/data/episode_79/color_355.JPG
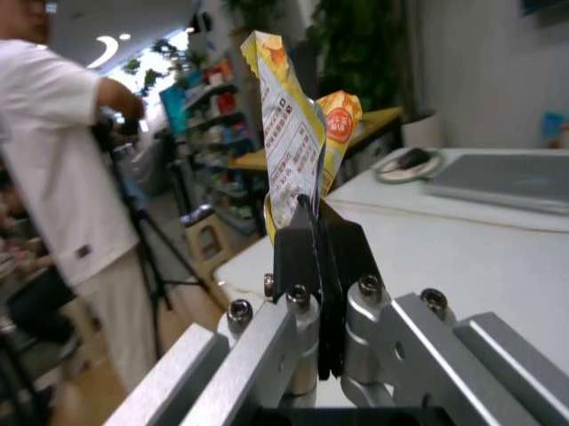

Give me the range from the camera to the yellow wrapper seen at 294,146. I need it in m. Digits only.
0.14
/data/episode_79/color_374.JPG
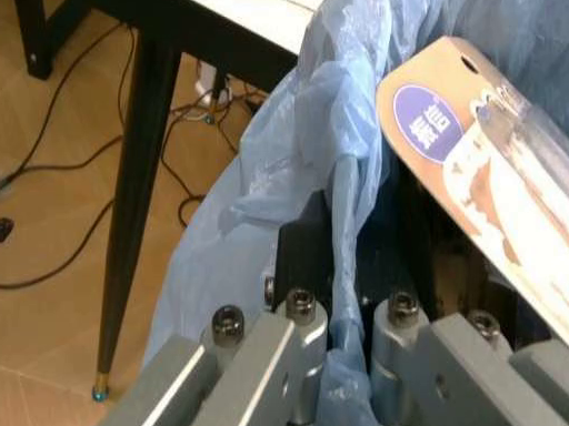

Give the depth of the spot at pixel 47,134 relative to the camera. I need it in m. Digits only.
1.08
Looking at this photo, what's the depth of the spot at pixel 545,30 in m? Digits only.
0.15
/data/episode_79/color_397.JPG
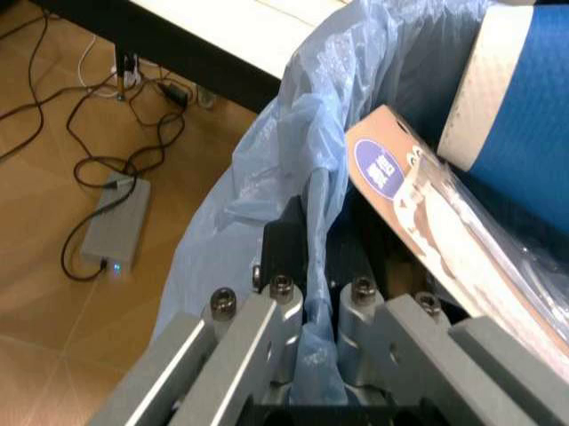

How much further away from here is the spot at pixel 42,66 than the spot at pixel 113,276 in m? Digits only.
0.26
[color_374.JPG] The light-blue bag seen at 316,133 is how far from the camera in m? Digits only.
0.11
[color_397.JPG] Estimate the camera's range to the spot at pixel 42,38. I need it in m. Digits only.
1.17
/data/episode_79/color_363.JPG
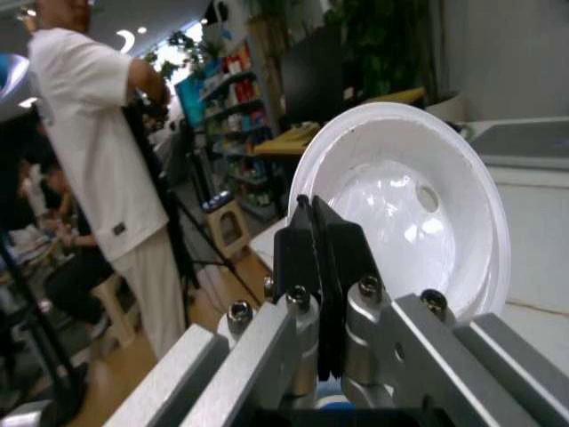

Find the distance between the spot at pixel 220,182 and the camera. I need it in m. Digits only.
4.39
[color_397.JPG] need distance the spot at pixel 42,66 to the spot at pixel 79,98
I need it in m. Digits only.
0.17
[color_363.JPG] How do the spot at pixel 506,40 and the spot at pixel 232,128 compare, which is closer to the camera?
spot at pixel 506,40
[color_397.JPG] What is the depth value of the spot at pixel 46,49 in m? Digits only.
1.15
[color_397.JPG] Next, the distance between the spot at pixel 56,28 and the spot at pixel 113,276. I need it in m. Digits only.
0.95
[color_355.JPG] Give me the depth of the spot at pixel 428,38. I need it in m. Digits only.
2.49
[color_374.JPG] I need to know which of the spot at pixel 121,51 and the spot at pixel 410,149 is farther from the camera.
spot at pixel 121,51
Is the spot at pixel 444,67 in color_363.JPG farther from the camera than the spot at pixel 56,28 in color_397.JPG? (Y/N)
Y
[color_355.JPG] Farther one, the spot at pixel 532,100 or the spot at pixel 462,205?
spot at pixel 532,100
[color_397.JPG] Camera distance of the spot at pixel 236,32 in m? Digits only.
0.23
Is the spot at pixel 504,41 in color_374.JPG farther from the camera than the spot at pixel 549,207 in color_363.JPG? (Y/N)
N
